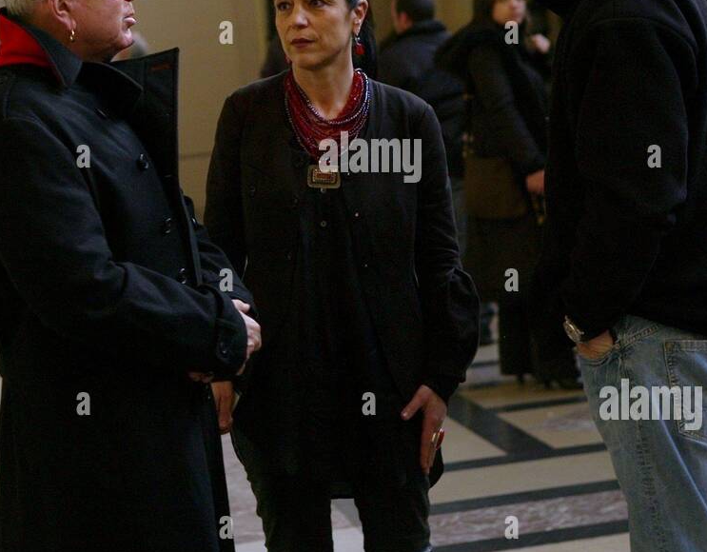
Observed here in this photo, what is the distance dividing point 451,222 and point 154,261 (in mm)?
929

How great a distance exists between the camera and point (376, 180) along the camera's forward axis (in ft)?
12.4

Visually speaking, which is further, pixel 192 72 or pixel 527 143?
pixel 527 143

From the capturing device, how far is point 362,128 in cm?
382

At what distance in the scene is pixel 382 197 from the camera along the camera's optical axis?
150 inches

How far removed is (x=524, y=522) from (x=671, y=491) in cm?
259

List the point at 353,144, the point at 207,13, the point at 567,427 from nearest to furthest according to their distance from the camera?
the point at 353,144 < the point at 567,427 < the point at 207,13

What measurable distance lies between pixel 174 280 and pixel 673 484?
1.10 m

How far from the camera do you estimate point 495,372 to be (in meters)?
8.98

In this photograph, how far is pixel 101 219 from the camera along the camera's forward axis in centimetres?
313

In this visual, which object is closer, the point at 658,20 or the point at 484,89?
the point at 658,20

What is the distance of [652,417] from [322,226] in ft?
2.96

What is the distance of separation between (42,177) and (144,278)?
26 centimetres

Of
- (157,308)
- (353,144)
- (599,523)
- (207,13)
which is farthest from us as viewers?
(207,13)

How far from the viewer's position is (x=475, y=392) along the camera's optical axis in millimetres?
8458

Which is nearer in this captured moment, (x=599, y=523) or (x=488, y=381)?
(x=599, y=523)

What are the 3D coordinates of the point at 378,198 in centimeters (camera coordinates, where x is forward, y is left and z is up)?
(380, -6, 18)

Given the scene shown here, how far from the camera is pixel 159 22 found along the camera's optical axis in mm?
13843

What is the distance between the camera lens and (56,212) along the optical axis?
2980 millimetres

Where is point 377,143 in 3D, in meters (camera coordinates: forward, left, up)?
(3.81, -0.05, 0.31)

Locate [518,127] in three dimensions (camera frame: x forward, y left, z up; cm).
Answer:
(771, -77, 69)

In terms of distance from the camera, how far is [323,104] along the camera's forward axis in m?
3.85

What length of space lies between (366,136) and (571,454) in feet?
11.2
